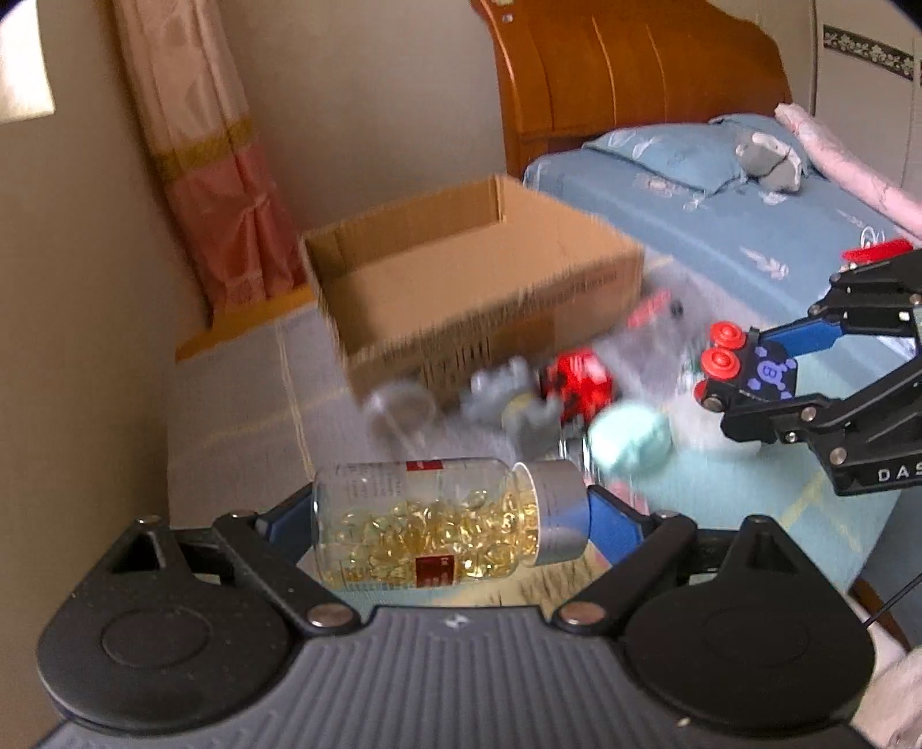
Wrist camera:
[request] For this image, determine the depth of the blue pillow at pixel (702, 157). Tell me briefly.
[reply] 34.2 inches from the camera.
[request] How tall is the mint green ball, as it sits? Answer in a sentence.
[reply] Its top is 0.9 inches up.
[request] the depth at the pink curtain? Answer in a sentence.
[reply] I'd estimate 30.6 inches.
